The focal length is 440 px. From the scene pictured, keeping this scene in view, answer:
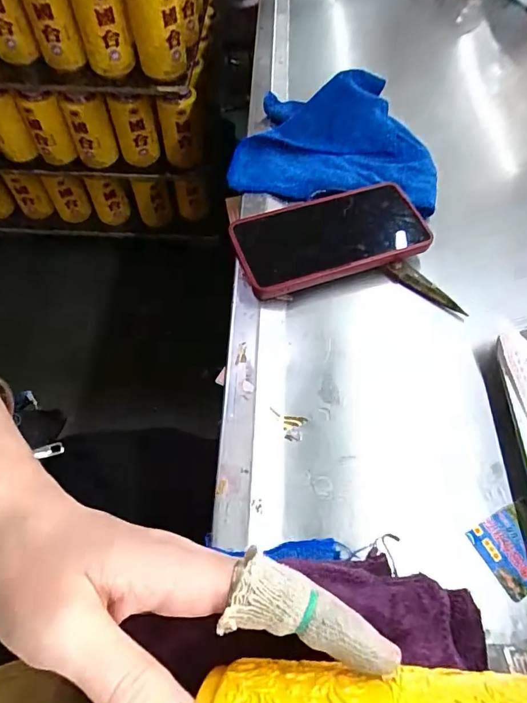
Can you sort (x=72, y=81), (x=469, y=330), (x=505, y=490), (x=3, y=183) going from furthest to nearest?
(x=3, y=183), (x=72, y=81), (x=469, y=330), (x=505, y=490)

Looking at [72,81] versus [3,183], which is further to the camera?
[3,183]

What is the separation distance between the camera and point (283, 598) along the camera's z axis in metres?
0.17

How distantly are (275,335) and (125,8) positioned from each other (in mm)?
725

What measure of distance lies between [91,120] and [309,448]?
0.91 metres

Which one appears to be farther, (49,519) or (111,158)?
(111,158)

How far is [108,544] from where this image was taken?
6.83 inches

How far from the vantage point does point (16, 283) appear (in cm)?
130.9

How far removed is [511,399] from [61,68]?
0.98 metres

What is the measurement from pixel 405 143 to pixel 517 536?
1.273ft

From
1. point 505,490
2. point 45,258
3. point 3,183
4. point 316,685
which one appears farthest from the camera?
point 45,258

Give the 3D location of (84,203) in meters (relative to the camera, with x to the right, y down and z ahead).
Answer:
(-0.460, -0.381, 1.143)

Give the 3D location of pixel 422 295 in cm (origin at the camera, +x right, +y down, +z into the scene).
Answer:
(13.9, -4.9, 38.6)

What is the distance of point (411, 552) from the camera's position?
28.0 centimetres

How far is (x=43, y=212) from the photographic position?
3.890 ft

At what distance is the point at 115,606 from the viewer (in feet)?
0.55

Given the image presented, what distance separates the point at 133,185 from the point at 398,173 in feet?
2.55

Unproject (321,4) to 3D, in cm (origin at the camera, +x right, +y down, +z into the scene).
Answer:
(21.7, -130.2, 165.4)

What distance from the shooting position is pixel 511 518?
29.3cm

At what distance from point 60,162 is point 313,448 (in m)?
0.99

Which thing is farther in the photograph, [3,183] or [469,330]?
[3,183]

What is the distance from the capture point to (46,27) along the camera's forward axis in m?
0.80

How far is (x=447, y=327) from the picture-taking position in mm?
370
